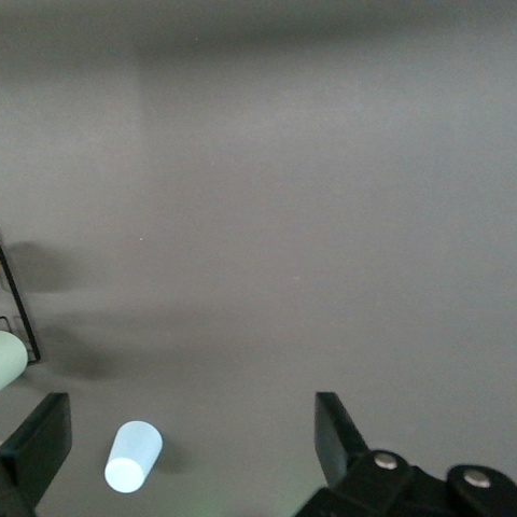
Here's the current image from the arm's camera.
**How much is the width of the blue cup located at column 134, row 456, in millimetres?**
67 millimetres

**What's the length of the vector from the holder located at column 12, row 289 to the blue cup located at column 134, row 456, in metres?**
0.307 metres

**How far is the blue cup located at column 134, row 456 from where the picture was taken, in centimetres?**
59.2 centimetres

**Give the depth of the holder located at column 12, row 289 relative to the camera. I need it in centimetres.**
63.1 centimetres

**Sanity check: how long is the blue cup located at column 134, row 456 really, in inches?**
4.3 inches

